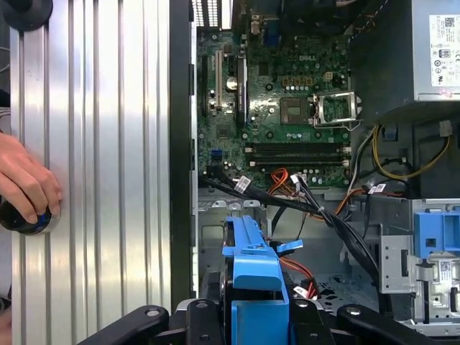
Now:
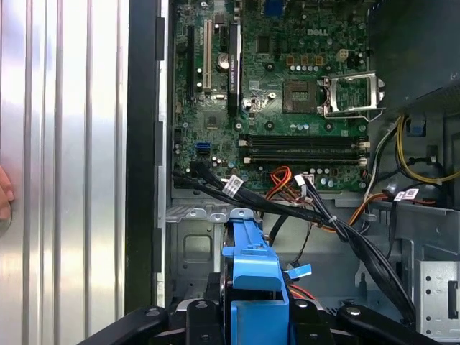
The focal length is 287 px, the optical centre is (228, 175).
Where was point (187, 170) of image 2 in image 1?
[204, 173]
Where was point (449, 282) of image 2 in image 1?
[402, 250]
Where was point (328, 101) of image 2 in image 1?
[317, 114]
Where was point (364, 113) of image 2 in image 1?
[346, 124]
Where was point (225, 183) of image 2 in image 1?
[236, 182]
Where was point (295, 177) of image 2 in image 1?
[291, 176]
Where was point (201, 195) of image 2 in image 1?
[215, 192]
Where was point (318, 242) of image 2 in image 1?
[311, 229]
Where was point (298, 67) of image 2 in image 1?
[292, 87]
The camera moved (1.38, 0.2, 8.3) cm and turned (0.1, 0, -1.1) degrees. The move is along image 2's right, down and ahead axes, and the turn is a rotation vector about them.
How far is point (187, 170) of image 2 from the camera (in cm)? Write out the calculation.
Same point in image 1: (204, 173)
Lens distortion: small
Without the rotation = (204, 173) rotated by (-0.1, 0, 1.1) degrees = (204, 173)
Disparity in x = 204 - 187 = 17 px
Pixels from centre = 204 - 228 = -24 px
Depth = (focal length · move right - pixels from centre · move ahead) / disparity = (287 · 1.38 - (-24) · 8.3) / 17 = (396.06 - (-199.2)) / 17 = 595.26 / 17 = 35.0 cm
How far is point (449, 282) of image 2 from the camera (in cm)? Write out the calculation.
Same point in image 1: (402, 250)
Lens distortion: small
Without the rotation = (402, 250) rotated by (-0.1, 0, 1.1) degrees = (401, 254)
Disparity in x = 401 - 449 = -48 px
Pixels from centre = 401 - 228 = 173 px
Depth = (focal length · move right - pixels from centre · move ahead) / disparity = (287 · 1.38 - 173 · 8.3) / (-48) = (396.06 - 1435.9) / (-48) = -1039.84 / (-48) = 21.7 cm
